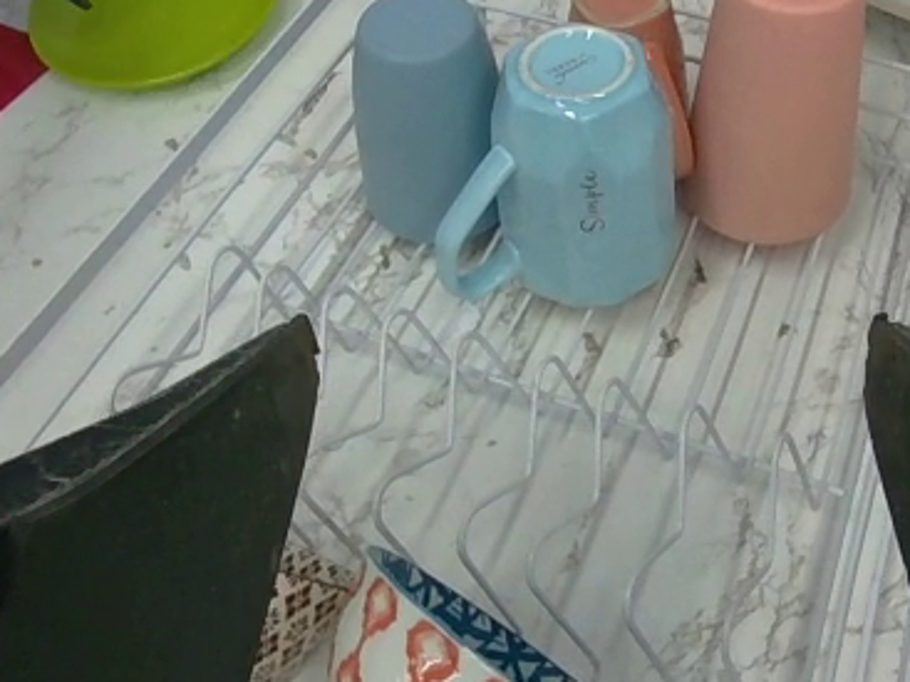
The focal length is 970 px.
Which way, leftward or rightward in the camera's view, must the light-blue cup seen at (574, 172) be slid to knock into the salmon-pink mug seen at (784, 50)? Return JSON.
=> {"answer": "rightward"}
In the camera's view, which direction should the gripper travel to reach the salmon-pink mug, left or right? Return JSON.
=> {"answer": "right"}
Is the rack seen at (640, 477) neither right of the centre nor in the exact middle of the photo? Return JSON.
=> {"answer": "no"}
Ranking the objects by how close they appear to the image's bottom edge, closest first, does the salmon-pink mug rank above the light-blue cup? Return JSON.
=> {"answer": "no"}
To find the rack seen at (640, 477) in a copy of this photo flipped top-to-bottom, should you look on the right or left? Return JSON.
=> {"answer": "right"}
